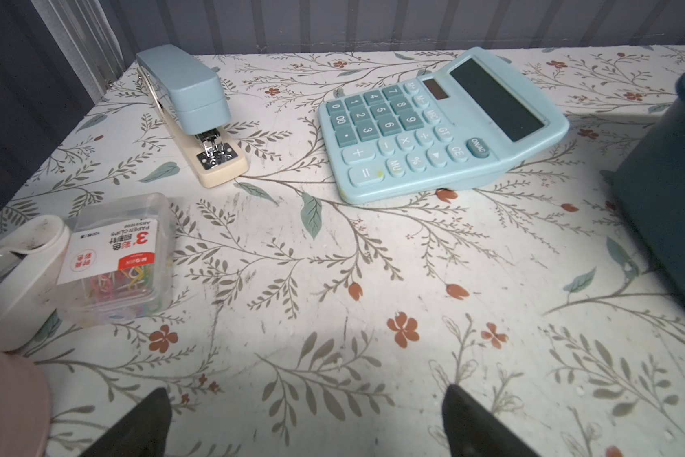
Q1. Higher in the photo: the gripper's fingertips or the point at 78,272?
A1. the point at 78,272

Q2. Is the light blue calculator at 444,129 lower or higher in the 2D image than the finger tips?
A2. higher

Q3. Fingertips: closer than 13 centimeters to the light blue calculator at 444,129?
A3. nope

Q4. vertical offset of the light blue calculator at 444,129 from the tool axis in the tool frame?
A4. 6.8 centimeters up

